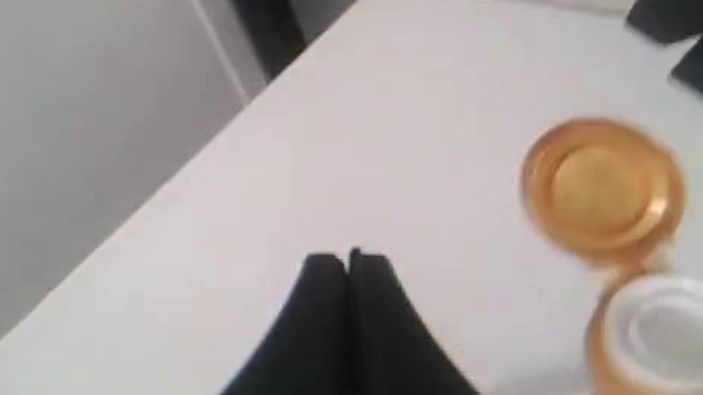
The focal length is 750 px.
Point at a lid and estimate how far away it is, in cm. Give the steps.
Position in the image: (604, 187)
Endpoints: (532, 148), (674, 233)
Size in the image = sqrt((674 - 532)^2 + (233 - 148)^2) = 165 px
Real size: about 4.2 cm
Distance = focal length * real size / size in the image = 750 * 4.2 / 165 = 19.1 cm
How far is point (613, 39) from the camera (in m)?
0.623
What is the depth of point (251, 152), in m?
0.643
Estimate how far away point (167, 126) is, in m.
1.173
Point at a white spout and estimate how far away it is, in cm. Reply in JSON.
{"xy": [677, 326], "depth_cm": 19.3}
